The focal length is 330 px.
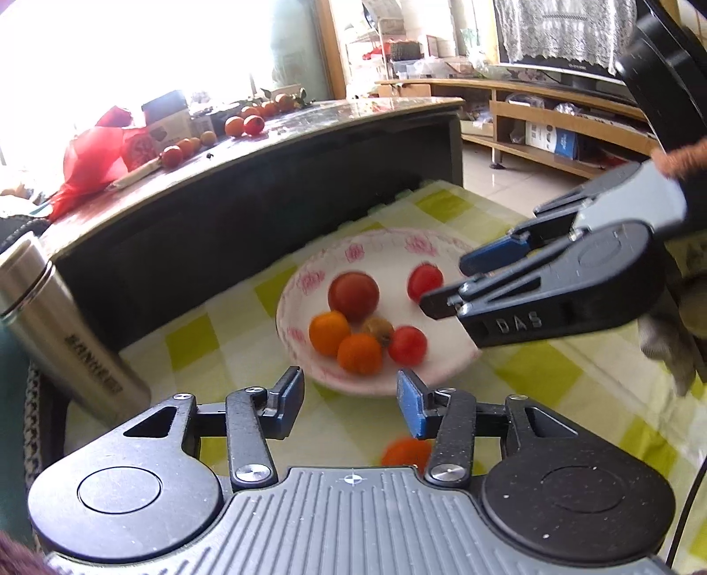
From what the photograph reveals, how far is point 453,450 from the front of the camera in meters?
0.070

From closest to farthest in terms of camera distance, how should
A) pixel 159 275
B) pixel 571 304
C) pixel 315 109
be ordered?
pixel 571 304 → pixel 159 275 → pixel 315 109

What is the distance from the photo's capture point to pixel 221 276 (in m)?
0.344

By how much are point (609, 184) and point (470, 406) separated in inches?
5.61

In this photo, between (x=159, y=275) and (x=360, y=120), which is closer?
(x=159, y=275)

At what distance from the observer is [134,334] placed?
31.3 cm

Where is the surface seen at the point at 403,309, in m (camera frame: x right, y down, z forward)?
(0.043, 0.009, 0.281)

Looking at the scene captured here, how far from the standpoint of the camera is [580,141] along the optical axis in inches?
36.25

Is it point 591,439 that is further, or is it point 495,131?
point 495,131

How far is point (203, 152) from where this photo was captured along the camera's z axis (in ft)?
1.285

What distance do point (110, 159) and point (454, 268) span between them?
1.851 feet

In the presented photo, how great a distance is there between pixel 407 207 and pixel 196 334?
29.1 centimetres

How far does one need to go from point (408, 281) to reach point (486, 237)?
13.1 centimetres

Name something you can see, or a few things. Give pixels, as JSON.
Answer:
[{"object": "white floral-rimmed ceramic plate", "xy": [309, 371]}, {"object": "lace cloth", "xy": [570, 31]}]

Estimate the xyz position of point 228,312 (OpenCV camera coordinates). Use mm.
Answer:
(-129, 14, 327)

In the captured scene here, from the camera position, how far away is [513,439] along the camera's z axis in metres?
0.074

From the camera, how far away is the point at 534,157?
104.2 cm

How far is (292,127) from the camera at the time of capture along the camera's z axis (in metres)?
0.370
